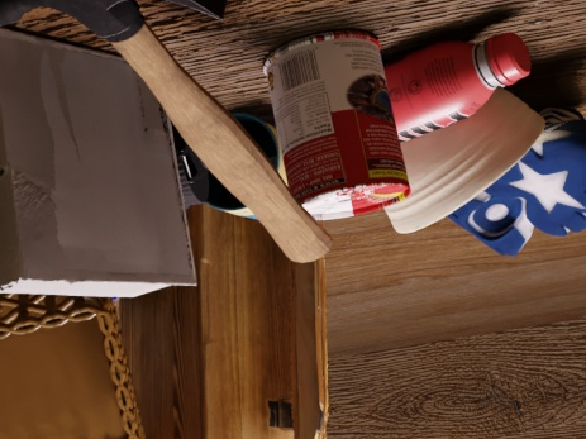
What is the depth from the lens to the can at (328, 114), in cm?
84.6
